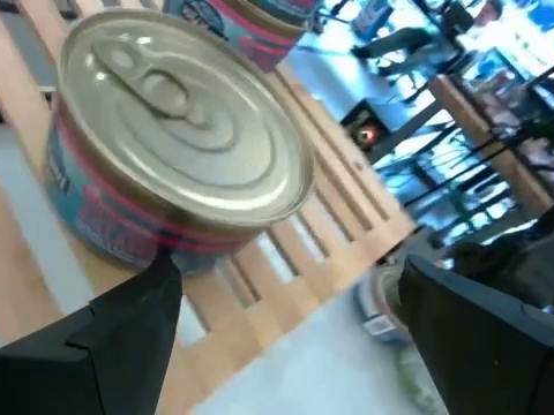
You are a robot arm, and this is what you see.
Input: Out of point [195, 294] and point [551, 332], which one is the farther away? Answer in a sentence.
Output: I think point [195, 294].
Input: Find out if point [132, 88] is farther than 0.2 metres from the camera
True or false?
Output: False.
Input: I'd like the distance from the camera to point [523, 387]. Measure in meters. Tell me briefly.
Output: 0.064 metres, roughly.
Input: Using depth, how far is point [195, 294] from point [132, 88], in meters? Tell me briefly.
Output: About 0.070 metres apart.
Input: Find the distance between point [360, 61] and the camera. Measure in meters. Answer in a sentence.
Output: The camera is 3.935 metres from point [360, 61].
